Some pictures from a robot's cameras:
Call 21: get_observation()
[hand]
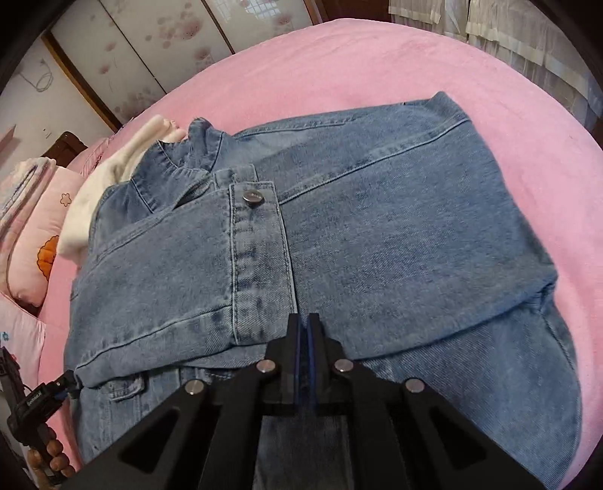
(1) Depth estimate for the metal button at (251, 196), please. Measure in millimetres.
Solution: 179 mm
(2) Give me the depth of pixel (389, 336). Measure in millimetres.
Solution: 110 mm
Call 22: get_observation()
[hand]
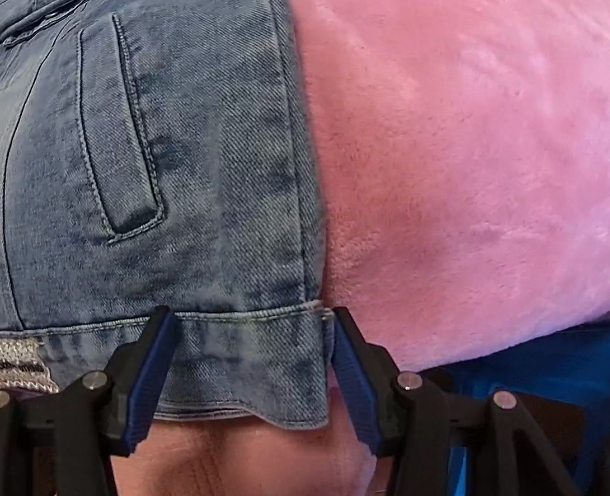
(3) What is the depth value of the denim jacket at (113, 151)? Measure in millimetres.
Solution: 112 mm
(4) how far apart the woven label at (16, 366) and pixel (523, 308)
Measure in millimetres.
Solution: 232 mm
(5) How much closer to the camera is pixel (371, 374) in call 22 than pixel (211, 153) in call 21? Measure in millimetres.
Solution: 161 mm
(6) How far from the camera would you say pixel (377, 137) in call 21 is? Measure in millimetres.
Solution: 176 mm
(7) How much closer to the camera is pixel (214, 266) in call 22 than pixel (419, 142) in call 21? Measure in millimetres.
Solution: 52 mm
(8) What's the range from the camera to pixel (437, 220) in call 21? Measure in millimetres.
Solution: 125 mm
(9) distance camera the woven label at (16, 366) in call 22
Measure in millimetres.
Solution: 123 mm
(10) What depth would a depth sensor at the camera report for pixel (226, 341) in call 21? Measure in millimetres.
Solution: 130 mm
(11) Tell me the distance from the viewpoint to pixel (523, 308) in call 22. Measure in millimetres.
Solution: 109 mm
